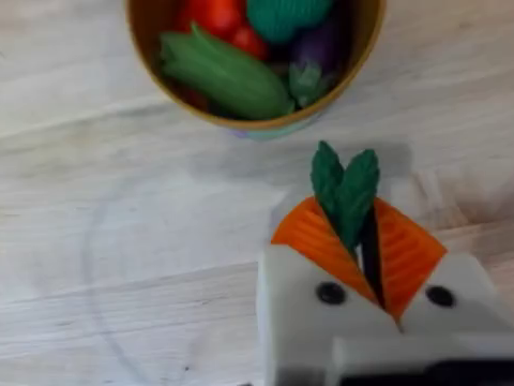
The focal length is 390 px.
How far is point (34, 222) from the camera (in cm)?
32.9
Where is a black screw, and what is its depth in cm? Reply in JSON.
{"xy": [331, 293], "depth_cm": 11.6}
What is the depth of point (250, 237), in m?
0.31
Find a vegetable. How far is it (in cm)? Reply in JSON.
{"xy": [212, 65], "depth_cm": 23.6}
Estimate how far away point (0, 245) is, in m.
0.33
